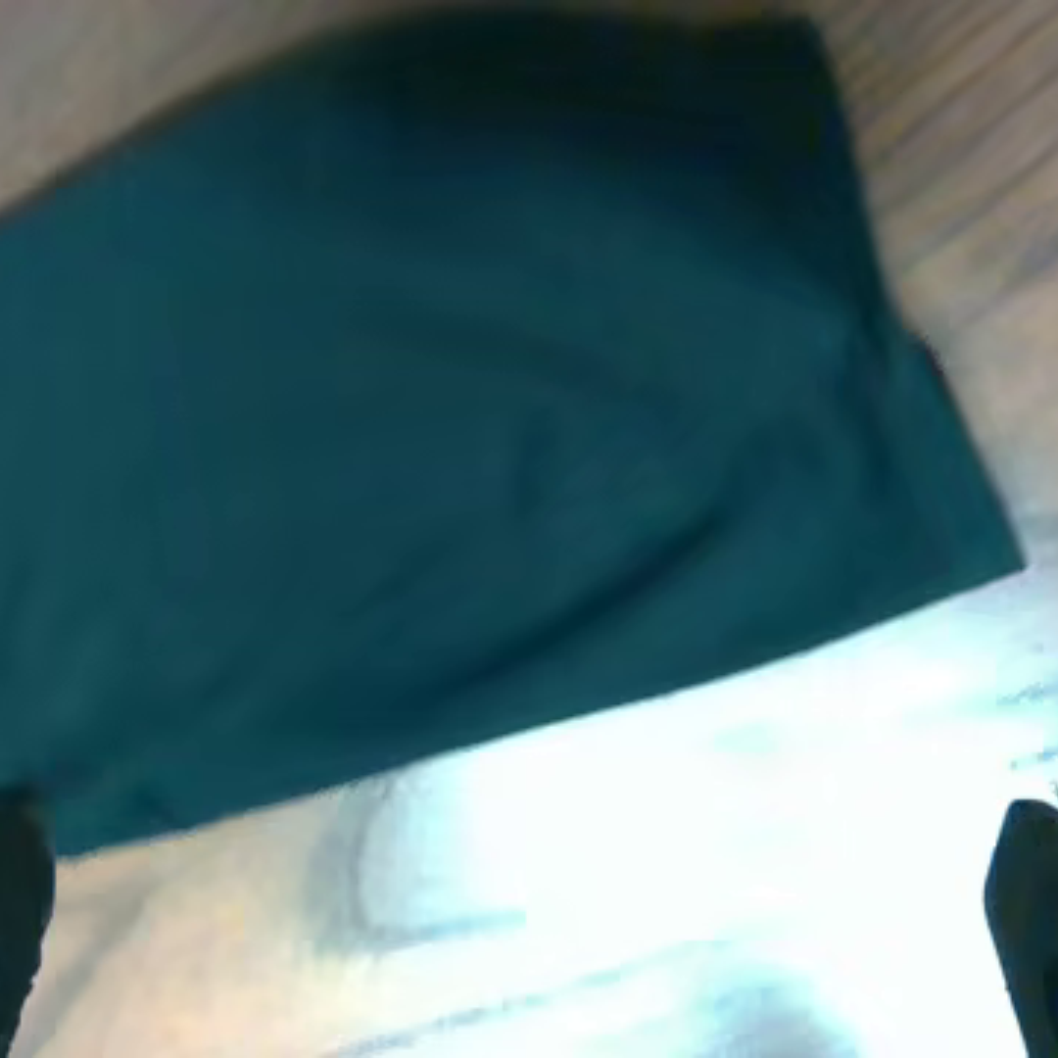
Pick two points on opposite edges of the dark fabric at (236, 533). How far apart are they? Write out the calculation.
Actual size ≈ 14.3 cm
Endpoints: (127, 146), (308, 788)
Apparent size = √((308 − 127)² + (788 − 146)²) = 667 px
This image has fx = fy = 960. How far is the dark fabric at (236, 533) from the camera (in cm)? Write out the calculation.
Distance from the camera = focal length × actual size / apparent size = 960 × 14.3 / 667 = 20.6 cm
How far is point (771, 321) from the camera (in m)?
0.175
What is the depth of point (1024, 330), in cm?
16.7
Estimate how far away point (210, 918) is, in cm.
23.8
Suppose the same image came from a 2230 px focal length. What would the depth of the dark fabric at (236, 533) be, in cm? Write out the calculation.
Distance from the camera = focal length × actual size / apparent size = 2230 × 14.3 / 667 = 47.8 cm
